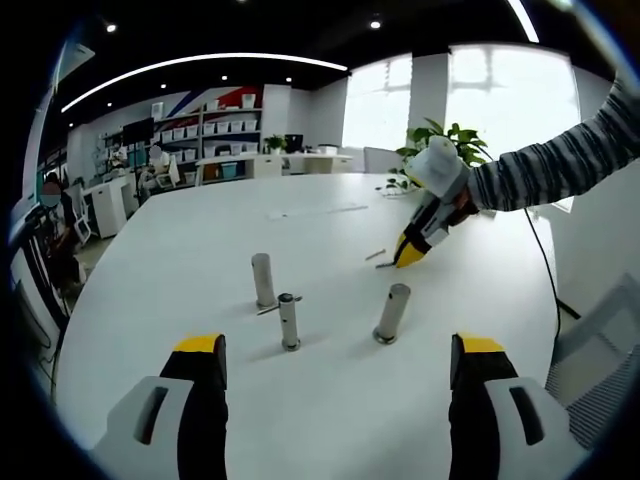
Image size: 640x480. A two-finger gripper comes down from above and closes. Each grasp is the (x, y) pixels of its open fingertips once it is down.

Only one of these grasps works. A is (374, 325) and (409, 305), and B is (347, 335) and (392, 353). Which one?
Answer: A

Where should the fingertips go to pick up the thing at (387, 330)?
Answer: [[369, 307], [415, 320]]

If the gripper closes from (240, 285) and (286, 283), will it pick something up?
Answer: Yes

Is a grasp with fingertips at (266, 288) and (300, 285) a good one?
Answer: No

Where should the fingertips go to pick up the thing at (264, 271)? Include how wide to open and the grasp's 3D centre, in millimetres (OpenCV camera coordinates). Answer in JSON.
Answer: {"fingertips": [[245, 287], [282, 283]], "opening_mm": 40, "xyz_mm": [-73, 43, 212]}

